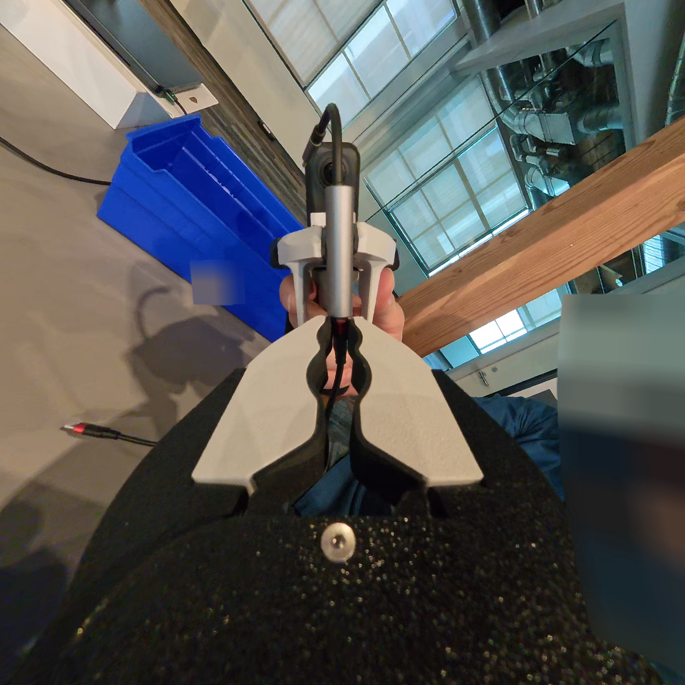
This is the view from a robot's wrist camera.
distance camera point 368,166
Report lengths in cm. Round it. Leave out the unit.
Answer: 452
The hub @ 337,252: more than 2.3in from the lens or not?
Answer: yes
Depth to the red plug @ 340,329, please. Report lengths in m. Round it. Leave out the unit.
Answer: 0.13
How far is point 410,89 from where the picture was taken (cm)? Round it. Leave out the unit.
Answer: 392
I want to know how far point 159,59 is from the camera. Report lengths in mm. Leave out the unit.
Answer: 430
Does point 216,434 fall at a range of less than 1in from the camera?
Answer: no
